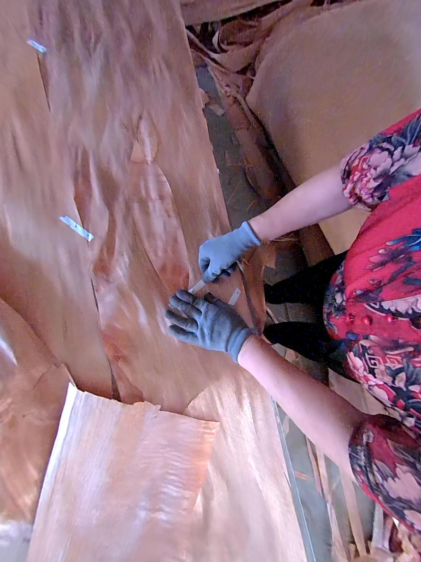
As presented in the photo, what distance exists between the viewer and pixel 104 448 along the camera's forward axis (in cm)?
30.0

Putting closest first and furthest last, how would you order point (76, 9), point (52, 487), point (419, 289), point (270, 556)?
point (419, 289) < point (52, 487) < point (270, 556) < point (76, 9)

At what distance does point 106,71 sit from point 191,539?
94.4cm

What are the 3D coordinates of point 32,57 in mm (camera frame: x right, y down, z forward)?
(-418, -524, 440)

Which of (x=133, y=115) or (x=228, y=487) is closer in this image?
(x=228, y=487)

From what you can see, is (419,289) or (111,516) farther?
(111,516)

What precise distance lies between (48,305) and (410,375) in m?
0.524

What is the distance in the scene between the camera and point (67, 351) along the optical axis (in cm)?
33.3

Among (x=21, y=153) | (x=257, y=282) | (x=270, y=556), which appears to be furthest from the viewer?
(x=257, y=282)

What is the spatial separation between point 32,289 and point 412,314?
1.811 ft

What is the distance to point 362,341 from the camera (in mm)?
230

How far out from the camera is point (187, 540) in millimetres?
308

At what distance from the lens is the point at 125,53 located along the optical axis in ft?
1.526

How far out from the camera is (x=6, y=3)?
1.575 ft

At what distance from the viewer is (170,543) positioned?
0.301 m

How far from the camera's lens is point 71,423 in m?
0.293

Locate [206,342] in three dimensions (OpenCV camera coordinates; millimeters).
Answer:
(-8, 114, 345)

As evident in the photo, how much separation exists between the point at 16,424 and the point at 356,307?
0.530 m

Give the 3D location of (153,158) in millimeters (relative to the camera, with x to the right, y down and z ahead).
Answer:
(-131, -282, 431)

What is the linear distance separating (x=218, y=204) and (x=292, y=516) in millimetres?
627

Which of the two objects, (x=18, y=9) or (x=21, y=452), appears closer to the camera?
(x=21, y=452)

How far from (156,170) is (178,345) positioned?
0.390m

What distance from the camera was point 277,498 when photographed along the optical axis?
1.122 ft
